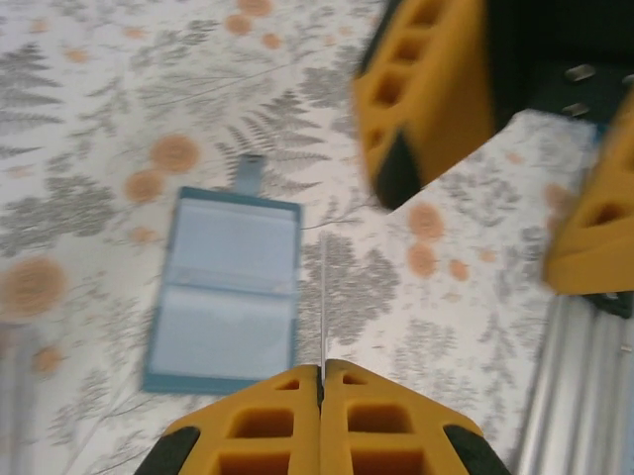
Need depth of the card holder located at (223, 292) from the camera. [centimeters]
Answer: I'd estimate 29.3 centimeters.
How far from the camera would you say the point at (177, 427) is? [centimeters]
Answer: It's about 6.3 centimeters away.
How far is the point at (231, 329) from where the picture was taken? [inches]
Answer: Maybe 11.2 inches.
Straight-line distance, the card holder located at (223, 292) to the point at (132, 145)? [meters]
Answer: Close to 0.151 meters.
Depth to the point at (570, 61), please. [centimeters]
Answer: Roughly 12.3 centimeters.
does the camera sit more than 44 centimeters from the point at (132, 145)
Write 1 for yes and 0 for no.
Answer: 0
